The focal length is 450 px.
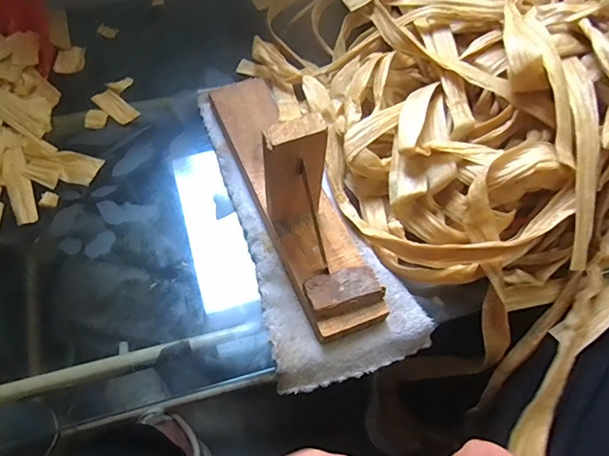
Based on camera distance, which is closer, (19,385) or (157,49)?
(19,385)

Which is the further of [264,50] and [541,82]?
[264,50]

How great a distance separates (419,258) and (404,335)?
6.3cm

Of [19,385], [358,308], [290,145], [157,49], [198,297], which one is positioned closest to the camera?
[290,145]

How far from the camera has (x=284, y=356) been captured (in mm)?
347

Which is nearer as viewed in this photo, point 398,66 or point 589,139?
point 589,139

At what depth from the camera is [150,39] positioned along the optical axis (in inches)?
23.57

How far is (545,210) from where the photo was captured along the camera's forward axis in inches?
14.80

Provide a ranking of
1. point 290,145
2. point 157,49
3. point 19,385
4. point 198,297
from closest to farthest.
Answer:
1. point 290,145
2. point 19,385
3. point 157,49
4. point 198,297

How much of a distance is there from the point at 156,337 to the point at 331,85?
20.16 inches

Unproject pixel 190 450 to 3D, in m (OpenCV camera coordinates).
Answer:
(-0.166, 0.322, 0.624)

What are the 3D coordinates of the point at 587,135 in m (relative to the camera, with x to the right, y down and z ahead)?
(0.210, -0.068, 0.367)

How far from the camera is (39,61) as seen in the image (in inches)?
18.77

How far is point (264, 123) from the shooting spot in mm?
446

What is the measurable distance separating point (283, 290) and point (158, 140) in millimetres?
208

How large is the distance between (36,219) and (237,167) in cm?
19.1

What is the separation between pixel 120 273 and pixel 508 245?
0.570m

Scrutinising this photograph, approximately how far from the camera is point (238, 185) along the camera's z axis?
42.6cm

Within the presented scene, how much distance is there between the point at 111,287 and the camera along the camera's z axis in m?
0.705

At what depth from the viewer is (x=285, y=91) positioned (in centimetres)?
48.0

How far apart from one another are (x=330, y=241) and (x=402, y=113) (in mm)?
133

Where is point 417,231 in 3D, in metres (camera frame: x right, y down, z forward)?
(0.096, 0.004, 0.406)

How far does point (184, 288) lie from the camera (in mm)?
723
